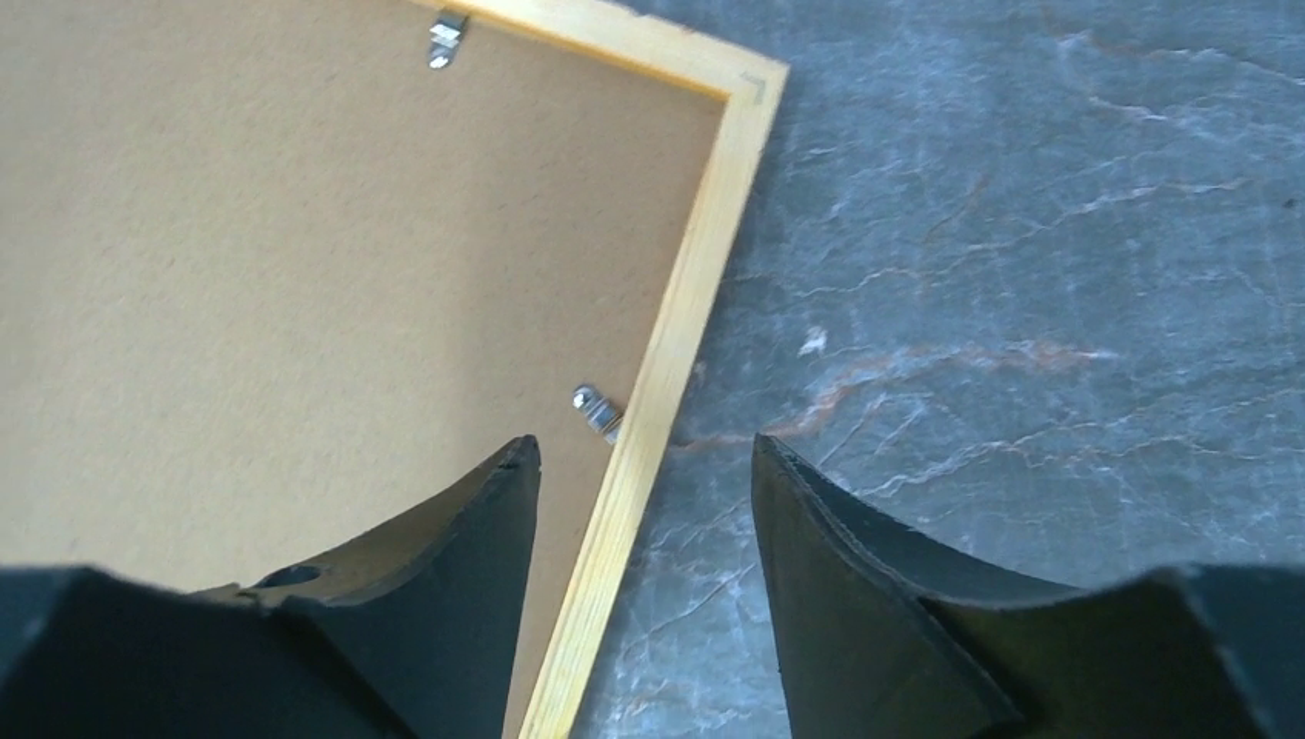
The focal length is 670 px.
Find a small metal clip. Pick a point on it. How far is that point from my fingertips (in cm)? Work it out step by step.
Where the fingertips would meet: pixel (644, 448), depth ≈ 14.9 cm
Small metal clip: pixel (591, 404), depth ≈ 21.2 cm
Ahead = object depth − fingertip depth = 21.2 − 14.9 = 6.3 cm
Right of the fingertips ≈ -1.7 cm
Down from the fingertips ≈ -0.7 cm
Distance = √(ahead² + right² + down²) = √(6.3² + (-1.7)² + (-0.7)²) = 6.6 cm
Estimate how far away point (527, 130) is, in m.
0.21
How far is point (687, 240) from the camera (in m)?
0.20
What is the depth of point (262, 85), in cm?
20.0
